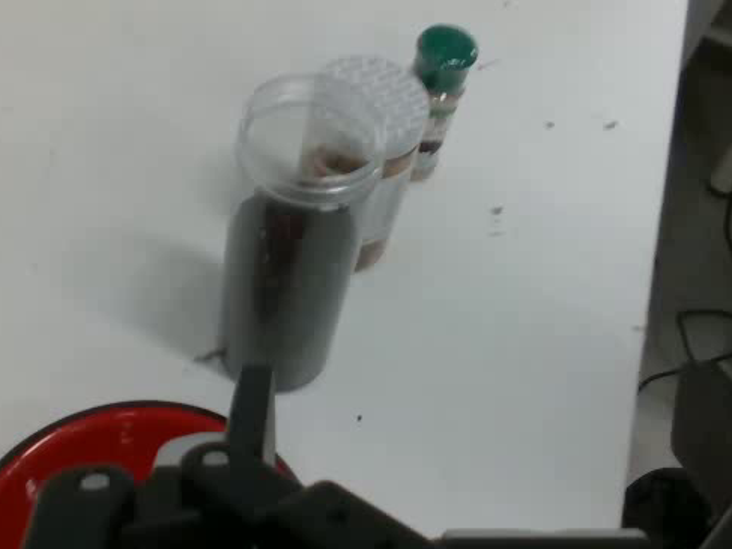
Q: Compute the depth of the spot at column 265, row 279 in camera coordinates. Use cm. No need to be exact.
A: 41cm.
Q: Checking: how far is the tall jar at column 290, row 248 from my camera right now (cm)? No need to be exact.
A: 39cm.
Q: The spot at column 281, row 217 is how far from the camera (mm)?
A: 380mm.
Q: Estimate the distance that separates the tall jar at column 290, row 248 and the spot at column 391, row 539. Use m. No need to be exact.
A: 0.29m.
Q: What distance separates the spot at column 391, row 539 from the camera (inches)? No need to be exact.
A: 4in.
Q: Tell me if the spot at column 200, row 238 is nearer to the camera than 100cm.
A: Yes.
